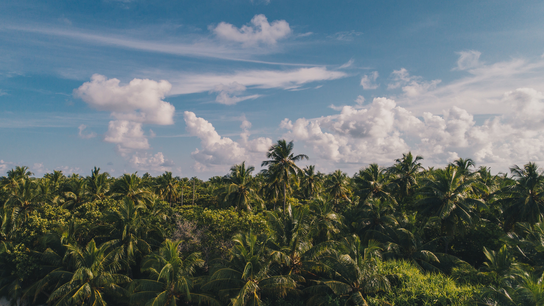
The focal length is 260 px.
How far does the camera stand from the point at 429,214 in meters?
22.6

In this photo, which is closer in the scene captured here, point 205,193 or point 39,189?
point 39,189

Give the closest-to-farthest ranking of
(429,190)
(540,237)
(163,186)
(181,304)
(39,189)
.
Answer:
(540,237)
(181,304)
(429,190)
(39,189)
(163,186)

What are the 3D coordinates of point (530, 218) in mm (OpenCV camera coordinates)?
(19901, 5073, 19953)

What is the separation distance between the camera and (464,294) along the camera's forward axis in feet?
41.9

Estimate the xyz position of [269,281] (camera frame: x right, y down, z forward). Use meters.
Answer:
(-0.16, 7.35, 14.88)

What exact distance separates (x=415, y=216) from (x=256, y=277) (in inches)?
566

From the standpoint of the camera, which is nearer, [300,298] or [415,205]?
[300,298]

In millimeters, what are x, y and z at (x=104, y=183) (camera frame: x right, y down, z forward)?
(-20250, 3660, 31422)

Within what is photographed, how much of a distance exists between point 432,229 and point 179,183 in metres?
46.2

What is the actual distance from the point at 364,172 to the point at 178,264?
22.5 m

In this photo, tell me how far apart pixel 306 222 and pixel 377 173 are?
1618 centimetres

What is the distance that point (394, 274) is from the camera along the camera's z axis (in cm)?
1472

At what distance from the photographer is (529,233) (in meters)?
17.0

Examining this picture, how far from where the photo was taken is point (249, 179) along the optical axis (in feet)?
101

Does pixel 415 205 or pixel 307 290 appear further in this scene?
pixel 415 205

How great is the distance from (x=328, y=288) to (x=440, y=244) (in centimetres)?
1524

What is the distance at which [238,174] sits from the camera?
28.8 m

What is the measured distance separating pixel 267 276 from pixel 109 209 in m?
15.8

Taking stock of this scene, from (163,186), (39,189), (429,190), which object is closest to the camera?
(429,190)

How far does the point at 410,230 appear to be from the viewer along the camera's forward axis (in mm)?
19953

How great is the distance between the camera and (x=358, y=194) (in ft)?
101

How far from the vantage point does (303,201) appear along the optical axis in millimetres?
36844
